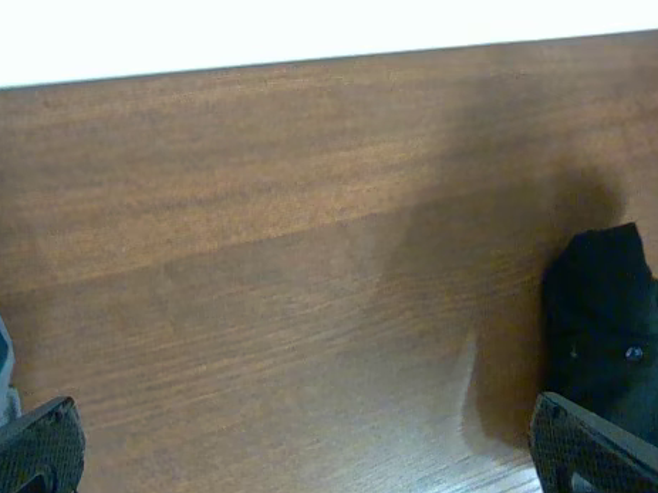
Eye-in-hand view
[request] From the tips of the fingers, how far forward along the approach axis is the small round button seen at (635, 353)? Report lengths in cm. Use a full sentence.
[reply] The along-axis distance from the fingertips to the small round button seen at (635, 353) works out to 21.1 centimetres.
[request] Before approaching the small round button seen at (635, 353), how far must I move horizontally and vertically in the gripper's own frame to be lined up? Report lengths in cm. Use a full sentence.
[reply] To line the gripper up with the small round button seen at (635, 353) in its own frame, it should move 25.0 centimetres to the right and 14.8 centimetres down.
